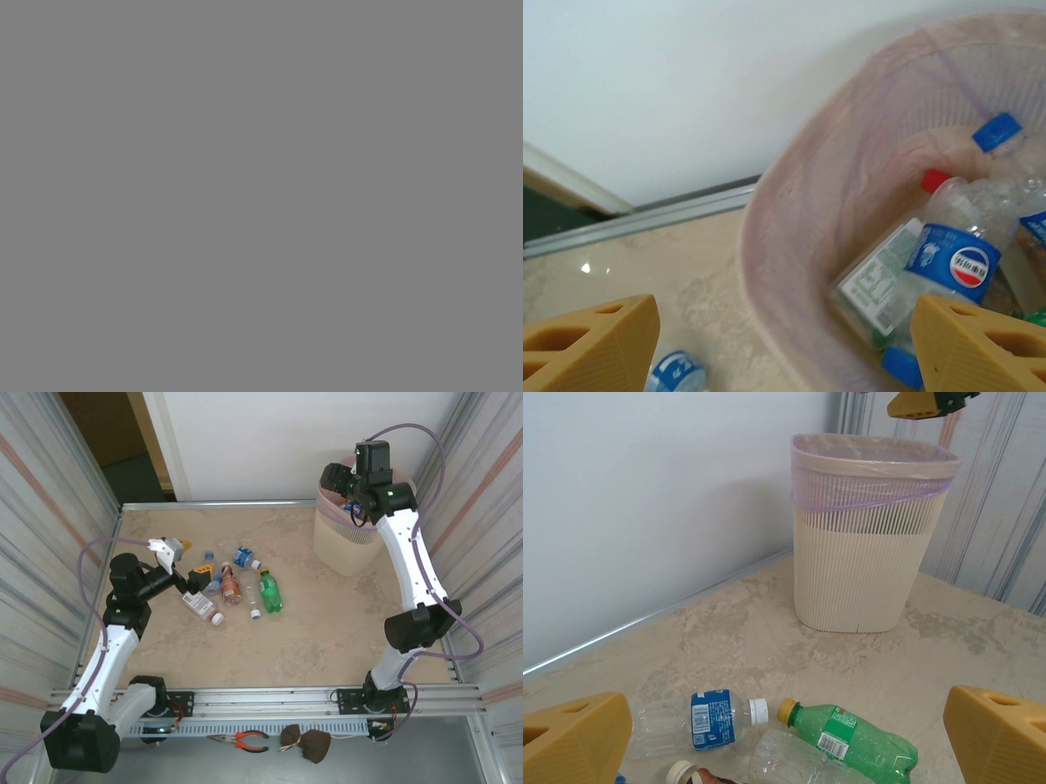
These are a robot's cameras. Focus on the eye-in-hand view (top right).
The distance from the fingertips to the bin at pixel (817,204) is 16 centimetres.
